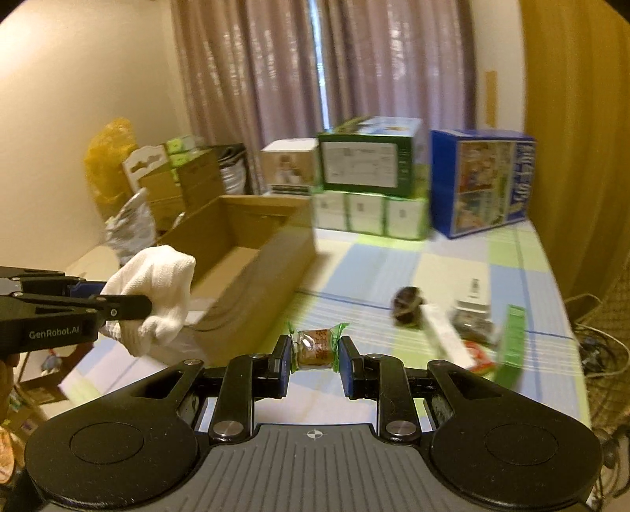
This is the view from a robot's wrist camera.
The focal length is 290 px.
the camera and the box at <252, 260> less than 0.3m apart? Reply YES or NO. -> NO
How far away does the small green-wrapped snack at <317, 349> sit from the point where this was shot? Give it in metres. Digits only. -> 0.13
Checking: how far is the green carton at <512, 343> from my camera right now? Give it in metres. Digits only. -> 0.30
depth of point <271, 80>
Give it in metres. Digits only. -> 1.46
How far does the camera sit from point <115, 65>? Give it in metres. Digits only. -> 1.17
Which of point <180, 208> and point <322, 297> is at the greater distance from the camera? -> point <180, 208>
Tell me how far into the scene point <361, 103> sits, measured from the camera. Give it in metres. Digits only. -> 1.39
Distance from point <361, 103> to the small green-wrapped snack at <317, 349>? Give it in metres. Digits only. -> 1.59
